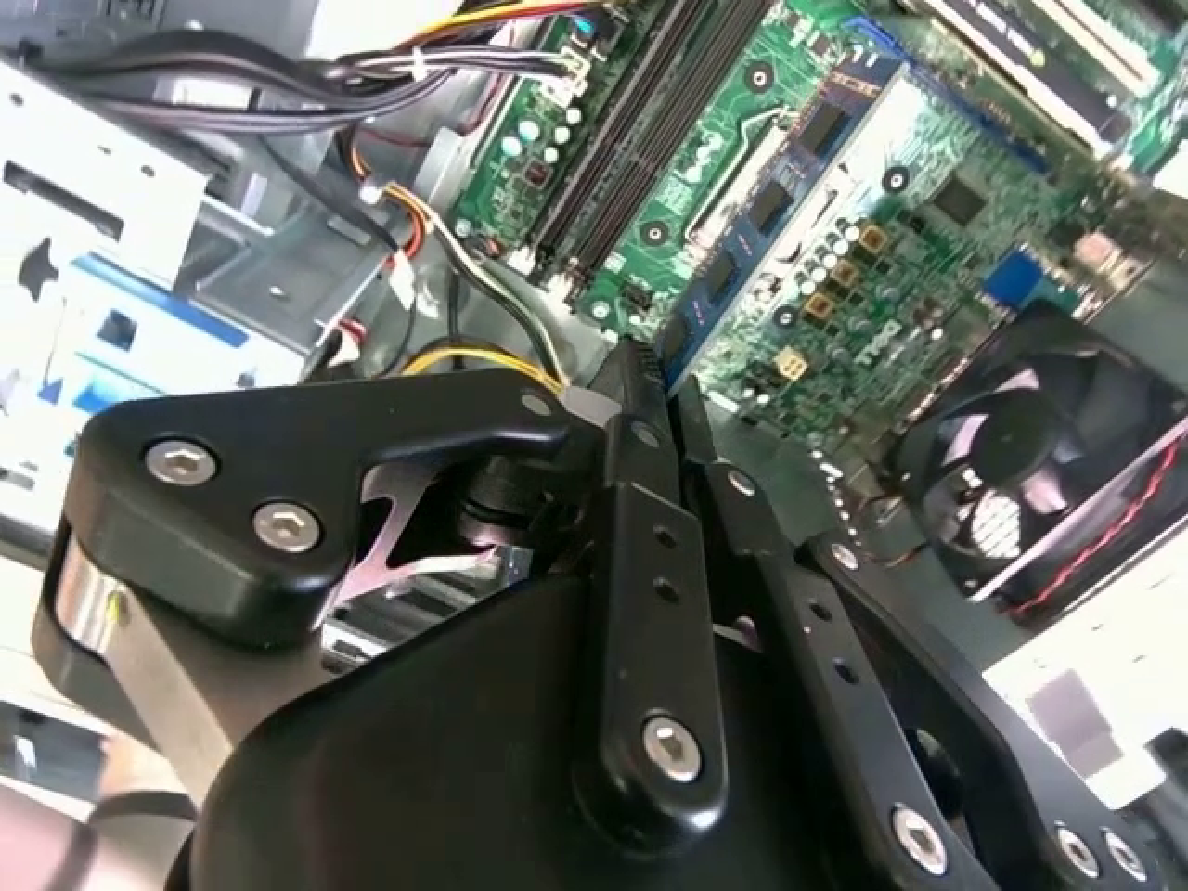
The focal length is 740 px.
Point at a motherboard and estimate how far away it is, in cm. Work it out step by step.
Pixel: (942, 177)
Edge pixels: (461, 232), (1105, 232)
Apparent span = 1105 - 461 = 644 px
Physical span ≈ 27.3 cm
Distance = focal length × physical span / apparent span = 740 × 27.3 / 644 = 31.4 cm
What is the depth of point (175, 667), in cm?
6.9
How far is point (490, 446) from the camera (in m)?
0.11
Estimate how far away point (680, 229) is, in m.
0.33
